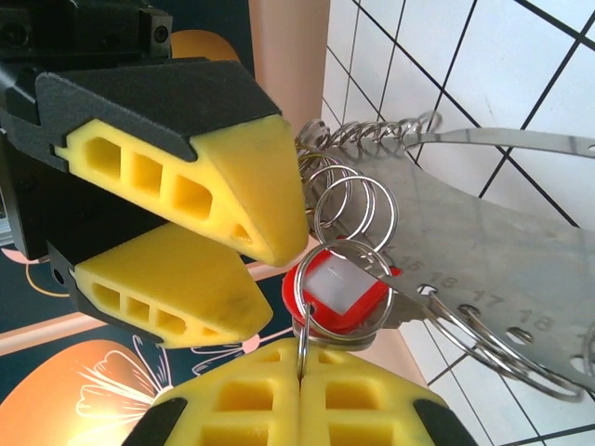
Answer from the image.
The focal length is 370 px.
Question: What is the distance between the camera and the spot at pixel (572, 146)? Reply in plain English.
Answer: In camera coordinates, the spot at pixel (572, 146) has a depth of 10.0 in.

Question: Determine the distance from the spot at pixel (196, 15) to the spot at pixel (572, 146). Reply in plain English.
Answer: Measured in 3D, the distance from the spot at pixel (196, 15) to the spot at pixel (572, 146) is 22.4 in.

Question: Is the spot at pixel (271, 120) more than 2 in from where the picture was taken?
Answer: yes

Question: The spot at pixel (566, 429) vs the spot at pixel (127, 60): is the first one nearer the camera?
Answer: no

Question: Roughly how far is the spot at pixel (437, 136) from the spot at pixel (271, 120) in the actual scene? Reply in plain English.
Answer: The distance of the spot at pixel (437, 136) from the spot at pixel (271, 120) is about 13.6 in.

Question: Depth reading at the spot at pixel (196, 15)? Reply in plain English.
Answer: The camera's distance to the spot at pixel (196, 15) comes out to 23.4 in.

